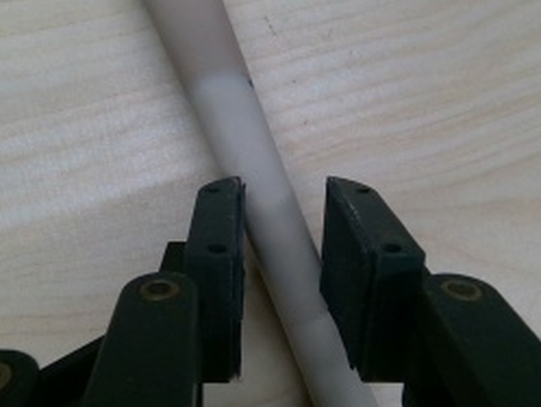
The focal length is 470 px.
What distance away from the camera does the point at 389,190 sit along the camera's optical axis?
127 millimetres

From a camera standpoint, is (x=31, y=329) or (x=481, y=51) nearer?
(x=31, y=329)

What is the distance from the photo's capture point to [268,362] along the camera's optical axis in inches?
4.58

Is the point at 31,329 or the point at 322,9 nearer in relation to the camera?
the point at 31,329

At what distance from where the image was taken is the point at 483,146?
0.428ft

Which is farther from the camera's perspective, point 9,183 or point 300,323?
point 9,183

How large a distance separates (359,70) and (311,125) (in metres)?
0.02

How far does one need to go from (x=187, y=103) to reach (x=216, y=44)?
0.084 ft

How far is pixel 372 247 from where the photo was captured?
0.08 metres

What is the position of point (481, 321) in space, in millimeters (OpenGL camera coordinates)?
(30, -17, -68)

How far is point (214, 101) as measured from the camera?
0.10 metres

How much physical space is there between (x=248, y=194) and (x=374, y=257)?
0.115 feet

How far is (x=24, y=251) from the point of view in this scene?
0.12 meters

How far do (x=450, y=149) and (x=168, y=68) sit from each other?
0.08 metres

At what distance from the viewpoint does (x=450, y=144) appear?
5.12 inches

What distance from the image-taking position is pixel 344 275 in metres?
0.09

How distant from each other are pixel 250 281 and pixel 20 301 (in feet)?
0.19

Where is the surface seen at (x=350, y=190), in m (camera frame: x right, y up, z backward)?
(0.016, 0.003, -0.097)

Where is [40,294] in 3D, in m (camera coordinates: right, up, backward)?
(-0.058, -0.023, -0.116)

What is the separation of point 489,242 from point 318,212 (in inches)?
1.80

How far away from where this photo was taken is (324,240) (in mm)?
99
